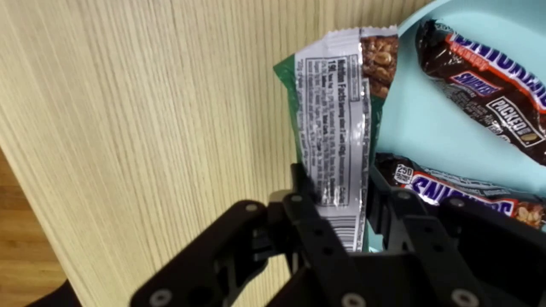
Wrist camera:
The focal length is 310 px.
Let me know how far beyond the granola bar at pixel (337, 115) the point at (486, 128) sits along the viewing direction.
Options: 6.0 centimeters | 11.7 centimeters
6.0 centimeters
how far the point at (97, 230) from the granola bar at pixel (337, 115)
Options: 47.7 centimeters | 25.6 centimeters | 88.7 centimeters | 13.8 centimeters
25.6 centimeters
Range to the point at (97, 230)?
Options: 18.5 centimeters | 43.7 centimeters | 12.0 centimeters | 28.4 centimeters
28.4 centimeters
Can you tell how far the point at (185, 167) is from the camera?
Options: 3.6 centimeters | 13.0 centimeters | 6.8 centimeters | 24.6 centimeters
24.6 centimeters
